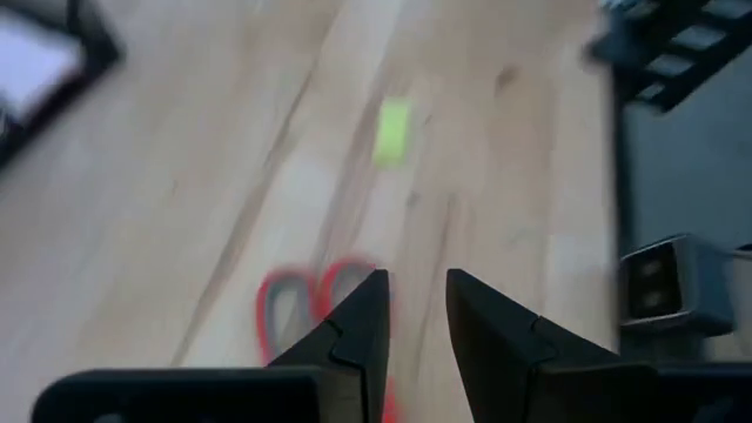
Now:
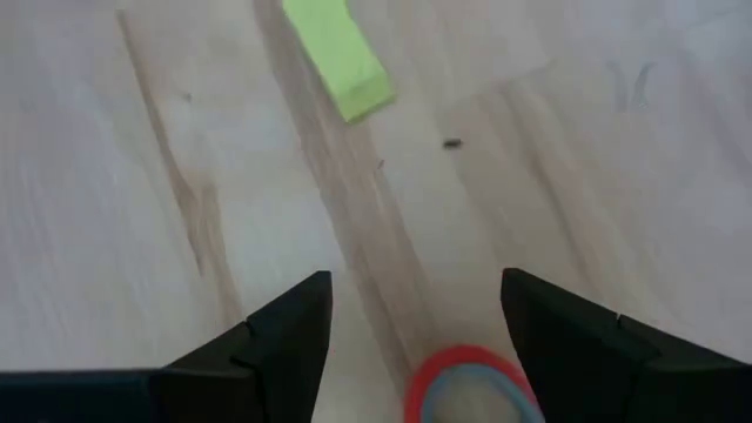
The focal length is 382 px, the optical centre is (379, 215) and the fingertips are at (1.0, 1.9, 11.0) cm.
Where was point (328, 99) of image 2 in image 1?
[373, 144]
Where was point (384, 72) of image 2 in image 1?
[403, 146]
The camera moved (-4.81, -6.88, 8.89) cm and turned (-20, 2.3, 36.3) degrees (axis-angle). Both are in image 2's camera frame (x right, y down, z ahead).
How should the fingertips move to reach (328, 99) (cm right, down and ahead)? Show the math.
Same point in image 1: (373, 144)
Lens distortion: small
With the camera's turn undone = (373, 144) rotated by (20, -2.3, -36.3) degrees = (265, 25)
Parallax in y = 25 - 99 = -74 px
Pixels from centre = 25 - 215 = -190 px
Depth = (focal length * move down - pixels from centre * move ahead) / parallax = (382 * (-6.88) - (-190) * 8.89) / (-74) = (-2628.16 - (-1689.1)) / (-74) = -939.06 / (-74) = 12.7 cm
Right of the camera = (x - centre x) * depth / focal length = (328 - 379) * 12.7 / 382 = -1.7 cm
Down from the camera = (y - centre y) * depth / focal length = (99 - 215) * 12.7 / 382 = -3.9 cm
Offset = (right, down, depth) - fingertips = (-1.7, -3.9, 12.7) - (1.0, 1.9, 11.0) = (-2.7, -5.8, 1.7) cm
Between the fingers? no
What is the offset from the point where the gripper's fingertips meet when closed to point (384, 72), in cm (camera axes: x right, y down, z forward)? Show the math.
Same point in image 1: (403, 146)
Lens distortion: small
With the camera's turn undone = (403, 146) rotated by (20, -2.3, -36.3) degrees = (294, 6)
Parallax in x = 294 - 384 = -90 px
Pixels from centre = 294 - 379 = -85 px
Depth = (focal length * move right - pixels from centre * move ahead) / parallax = (382 * (-4.81) - (-85) * 8.89) / (-90) = (-1837.42 - (-755.65)) / (-90) = -1081.77 / (-90) = 12.0 cm
Right of the camera = (x - centre x) * depth / focal length = (384 - 379) * 12.0 / 382 = 0.2 cm
Down from the camera = (y - centre y) * depth / focal length = (72 - 215) * 12.0 / 382 = -4.5 cm
Offset = (right, down, depth) - fingertips = (0.2, -4.5, 12.0) - (1.0, 1.9, 11.0) = (-0.8, -6.4, 1.0) cm
Between the fingers? no
